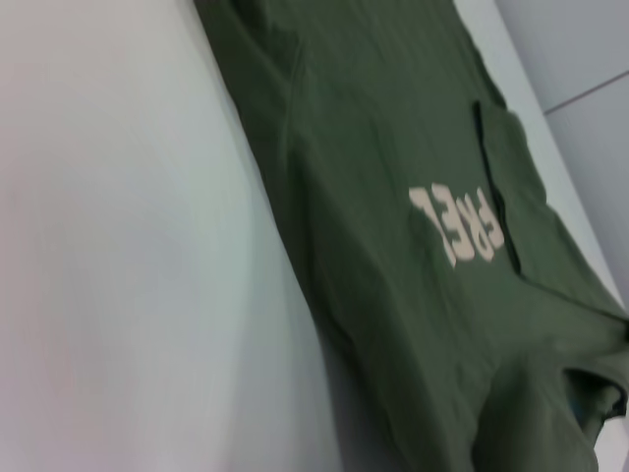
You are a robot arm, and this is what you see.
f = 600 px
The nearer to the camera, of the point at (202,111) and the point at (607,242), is the point at (202,111).
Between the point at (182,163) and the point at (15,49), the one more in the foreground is the point at (15,49).
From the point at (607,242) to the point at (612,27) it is 309 millimeters.
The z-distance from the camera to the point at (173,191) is 218 millimeters.
